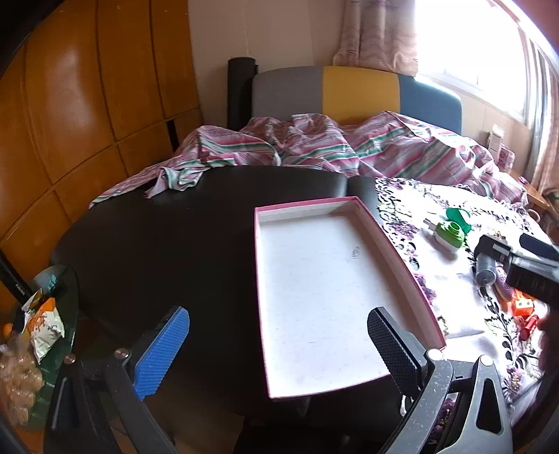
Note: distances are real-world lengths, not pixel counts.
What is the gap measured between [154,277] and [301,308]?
0.797 ft

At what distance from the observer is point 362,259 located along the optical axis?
11.74 inches

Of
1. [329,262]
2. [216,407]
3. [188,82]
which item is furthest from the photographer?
[188,82]

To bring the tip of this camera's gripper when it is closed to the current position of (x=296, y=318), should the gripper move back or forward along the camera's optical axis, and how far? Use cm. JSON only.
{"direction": "forward", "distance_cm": 11.0}

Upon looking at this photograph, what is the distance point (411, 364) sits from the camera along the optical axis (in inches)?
2.36

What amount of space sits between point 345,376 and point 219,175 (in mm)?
570

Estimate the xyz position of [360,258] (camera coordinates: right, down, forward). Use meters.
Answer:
(0.121, 0.021, 0.300)

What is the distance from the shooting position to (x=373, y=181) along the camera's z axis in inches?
19.26

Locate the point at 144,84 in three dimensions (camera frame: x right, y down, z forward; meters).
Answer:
(-0.705, -0.846, 0.728)

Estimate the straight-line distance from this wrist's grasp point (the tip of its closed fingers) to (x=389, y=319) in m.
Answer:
0.07

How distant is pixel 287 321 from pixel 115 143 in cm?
106.8

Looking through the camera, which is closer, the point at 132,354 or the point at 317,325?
the point at 132,354

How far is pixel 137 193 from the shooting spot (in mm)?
583

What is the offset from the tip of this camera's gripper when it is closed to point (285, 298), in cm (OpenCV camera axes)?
(1.0, 3.3, 13.3)

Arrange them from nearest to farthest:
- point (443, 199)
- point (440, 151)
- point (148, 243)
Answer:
point (148, 243), point (443, 199), point (440, 151)

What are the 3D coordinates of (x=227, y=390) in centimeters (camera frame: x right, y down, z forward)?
(-5.3, 15.6, 18.6)

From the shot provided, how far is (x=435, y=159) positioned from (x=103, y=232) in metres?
1.04

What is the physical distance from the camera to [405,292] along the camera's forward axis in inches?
9.62

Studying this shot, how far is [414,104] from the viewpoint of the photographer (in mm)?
705

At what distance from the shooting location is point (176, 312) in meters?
0.09

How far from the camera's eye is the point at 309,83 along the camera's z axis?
0.83 metres

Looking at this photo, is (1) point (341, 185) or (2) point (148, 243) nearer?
(2) point (148, 243)

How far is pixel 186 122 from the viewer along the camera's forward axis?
115.0cm

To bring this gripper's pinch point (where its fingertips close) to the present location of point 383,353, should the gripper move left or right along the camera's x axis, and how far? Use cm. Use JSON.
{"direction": "right", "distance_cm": 5.0}

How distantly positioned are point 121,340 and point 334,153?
75.0cm

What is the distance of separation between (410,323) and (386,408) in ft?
0.35
